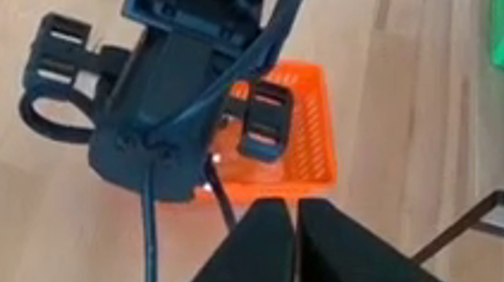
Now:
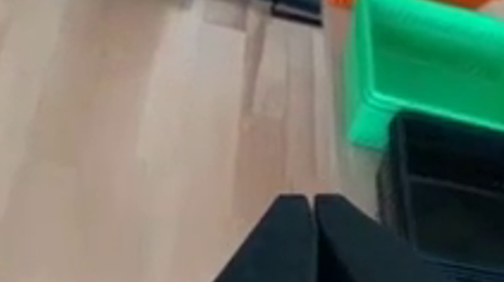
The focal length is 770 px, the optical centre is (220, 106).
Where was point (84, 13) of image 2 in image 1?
out of view
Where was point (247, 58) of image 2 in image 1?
out of view
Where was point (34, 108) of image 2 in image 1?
hidden
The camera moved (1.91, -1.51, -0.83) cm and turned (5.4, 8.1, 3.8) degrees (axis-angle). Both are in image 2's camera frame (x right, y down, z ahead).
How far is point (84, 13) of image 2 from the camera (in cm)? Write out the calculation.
Same point in image 1: out of view, so can't triangulate
Depth: about 79.8 cm
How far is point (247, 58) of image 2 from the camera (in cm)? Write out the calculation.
Same point in image 1: out of view, so can't triangulate
Depth: about 82.5 cm
